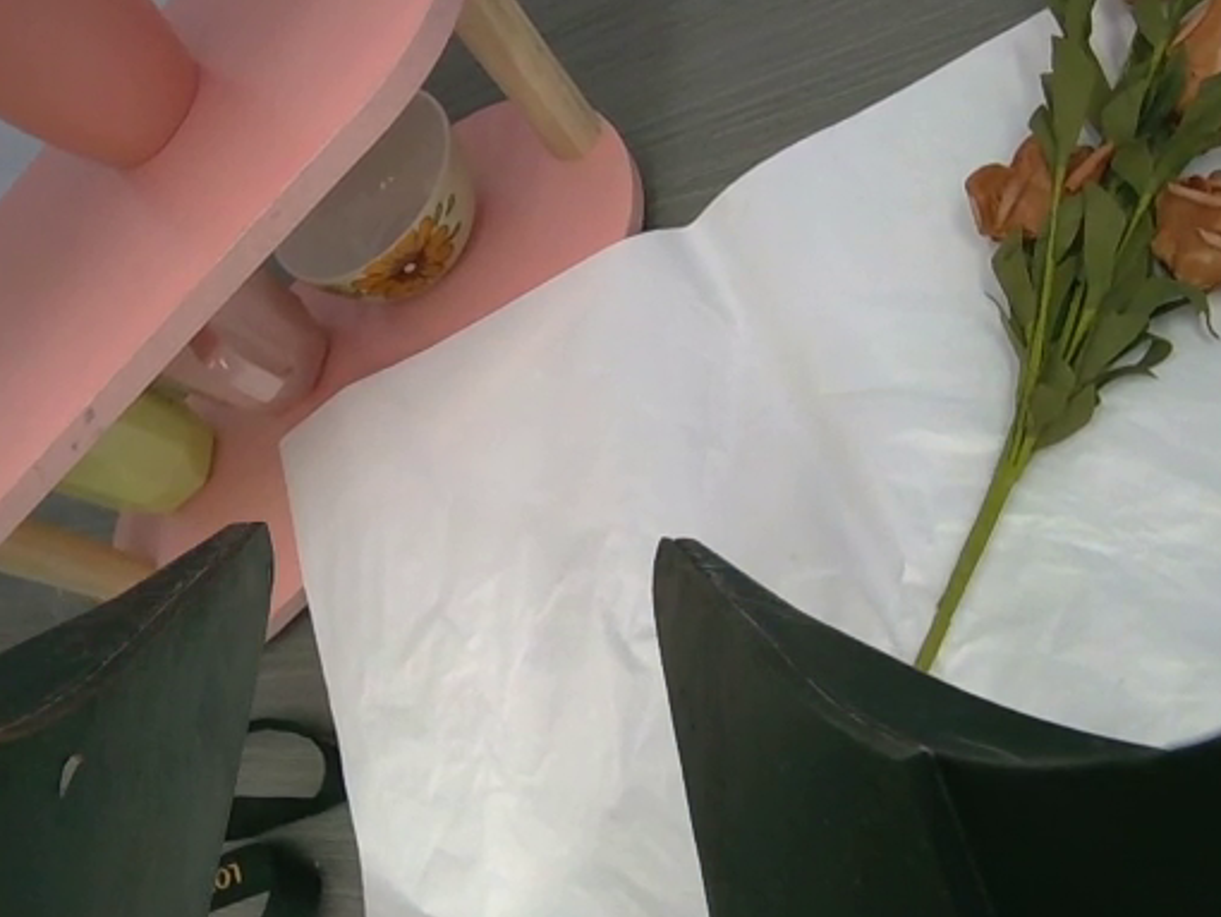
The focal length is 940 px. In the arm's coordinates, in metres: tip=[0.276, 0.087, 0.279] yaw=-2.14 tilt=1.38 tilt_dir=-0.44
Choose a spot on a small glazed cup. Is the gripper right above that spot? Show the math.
Small glazed cup: at (389, 231)
Spot straight below the gripper: (846, 760)
Gap right in the picture: about -0.148 m
Gap up in the picture: about 0.241 m
Picture right, in the arm's axes = (cos(yaw), sin(yaw)) = (cos(-2.14), sin(-2.14)) = (-0.539, -0.842)
Picture up, in the arm's axes = (-sin(yaw), cos(yaw)) = (0.842, -0.539)
Move = gap right * picture right + gap up * picture up = -0.148 * (-0.539, -0.842) + 0.241 * (0.842, -0.539) = (0.283, -0.005) m
Goal = tip + move = (0.276, 0.087) + (0.283, -0.005) = (0.559, 0.082) m
Length of the move = sqrt(0.283^2 + (-0.005)^2) = 0.283 m
Lined up (within 0.02 m)? 0.283 >= 0.02, so no
